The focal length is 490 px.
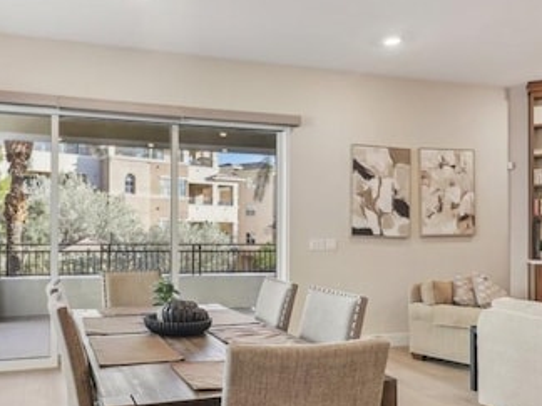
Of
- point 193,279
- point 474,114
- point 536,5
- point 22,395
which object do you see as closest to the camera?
point 22,395

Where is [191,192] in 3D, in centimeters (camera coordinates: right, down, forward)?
(-81, -10, 480)

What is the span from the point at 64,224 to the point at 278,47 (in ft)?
8.34

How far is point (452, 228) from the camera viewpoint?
5.80m

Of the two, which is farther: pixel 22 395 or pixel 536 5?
pixel 536 5

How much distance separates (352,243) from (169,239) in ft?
6.37

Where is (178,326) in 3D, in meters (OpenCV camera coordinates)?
(-0.45, 0.59, 2.24)

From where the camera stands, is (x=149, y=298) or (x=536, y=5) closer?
(x=149, y=298)

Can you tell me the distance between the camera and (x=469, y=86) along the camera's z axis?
6084 mm

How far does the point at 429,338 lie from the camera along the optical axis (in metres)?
4.89

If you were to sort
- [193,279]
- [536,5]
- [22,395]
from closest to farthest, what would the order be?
[22,395] < [536,5] < [193,279]

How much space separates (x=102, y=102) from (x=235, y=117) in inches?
49.7

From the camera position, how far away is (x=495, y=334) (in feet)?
11.2

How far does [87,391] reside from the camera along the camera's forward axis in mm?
1720

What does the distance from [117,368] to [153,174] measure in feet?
10.2

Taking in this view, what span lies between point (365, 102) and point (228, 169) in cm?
165

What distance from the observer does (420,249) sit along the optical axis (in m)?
5.67

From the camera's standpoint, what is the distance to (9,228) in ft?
13.2

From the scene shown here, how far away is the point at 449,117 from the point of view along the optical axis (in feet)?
19.4

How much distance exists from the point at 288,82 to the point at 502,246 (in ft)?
10.3

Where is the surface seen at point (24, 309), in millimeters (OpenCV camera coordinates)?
(-2341, 1011, 4225)

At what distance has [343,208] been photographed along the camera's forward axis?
531 centimetres

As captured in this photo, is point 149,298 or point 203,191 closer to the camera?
point 149,298
